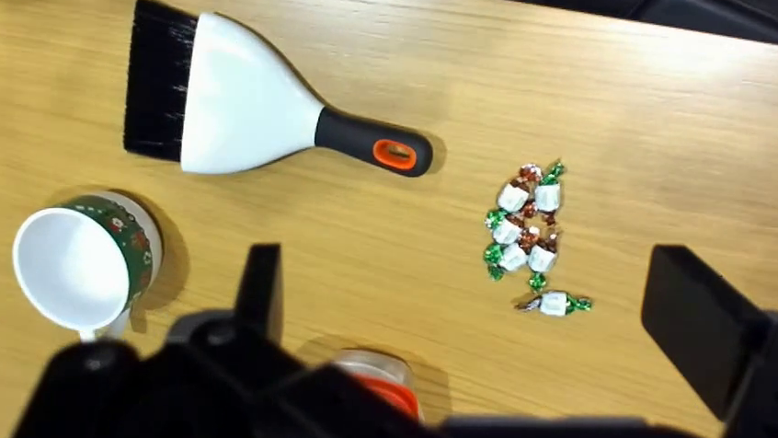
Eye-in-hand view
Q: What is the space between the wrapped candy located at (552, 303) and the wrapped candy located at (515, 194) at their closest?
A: 7.9 cm.
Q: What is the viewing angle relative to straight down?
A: 21°.
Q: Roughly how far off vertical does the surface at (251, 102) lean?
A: 89°.
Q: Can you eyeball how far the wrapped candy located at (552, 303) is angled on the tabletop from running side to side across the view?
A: 1°.
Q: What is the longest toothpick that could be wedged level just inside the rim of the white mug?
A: 11.3 cm.
